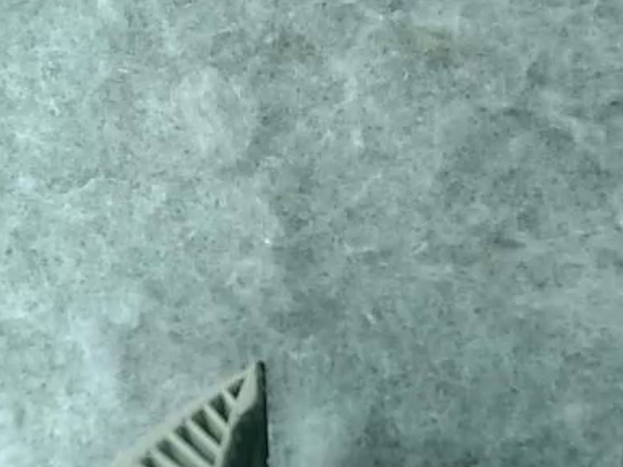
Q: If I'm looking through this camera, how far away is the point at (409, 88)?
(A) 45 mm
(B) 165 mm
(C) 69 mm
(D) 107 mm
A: B
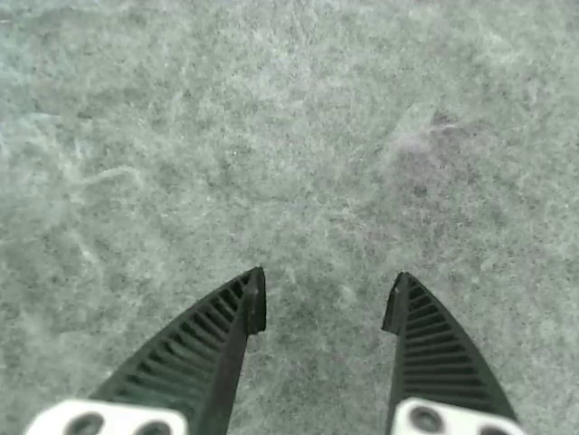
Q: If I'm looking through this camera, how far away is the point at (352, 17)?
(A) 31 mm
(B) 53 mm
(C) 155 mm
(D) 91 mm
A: C
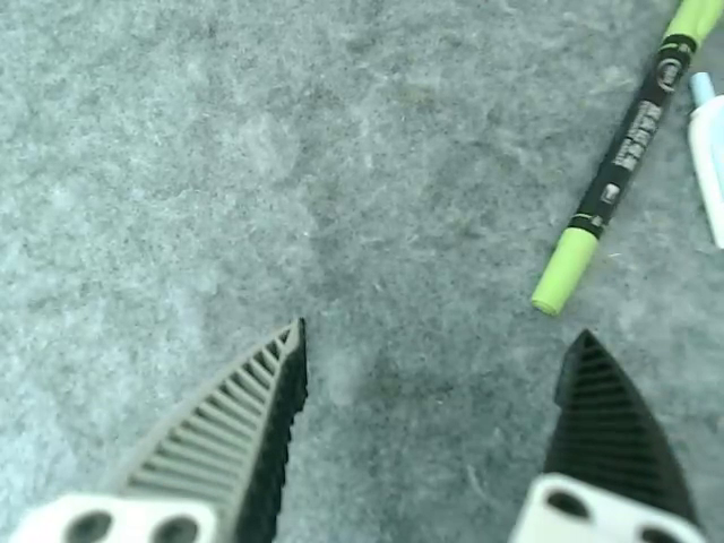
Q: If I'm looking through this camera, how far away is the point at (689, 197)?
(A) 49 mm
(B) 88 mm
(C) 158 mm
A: C
